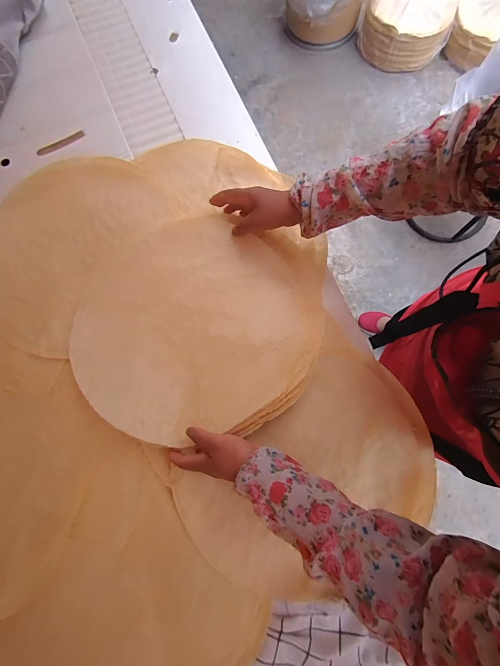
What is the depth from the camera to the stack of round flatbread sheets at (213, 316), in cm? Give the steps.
Edge pixels: (70, 332), (323, 332)
Physical span across the line of sight ≈ 39.5 cm
Span in the image = 323 - 70 = 253 px
Focal length ≈ 300 px
Depth = focal length * physical span / span in the image = 300 * 39.5 / 253 = 46.8 cm
